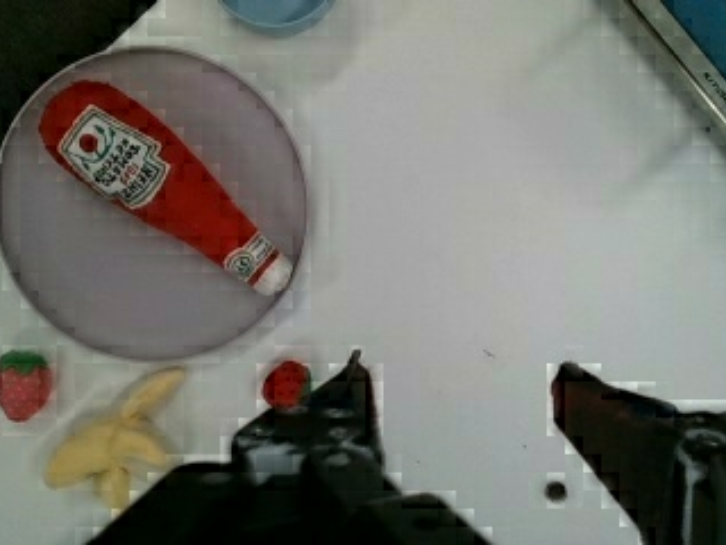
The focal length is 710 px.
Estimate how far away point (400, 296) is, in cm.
59.0
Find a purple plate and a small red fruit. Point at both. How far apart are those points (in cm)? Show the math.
Purple plate: at (55, 282), depth ≈ 57.3 cm
Small red fruit: at (286, 382), depth ≈ 57.7 cm
Gap across the image ≈ 20.4 cm
Depth gap = 57.7 - 57.3 = 0.4 cm
Straight-line distance = √(gap across the image² + depth gap²) = √(20.4² + 0.4²) = 20.4 cm
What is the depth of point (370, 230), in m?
0.59
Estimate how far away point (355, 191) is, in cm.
58.9
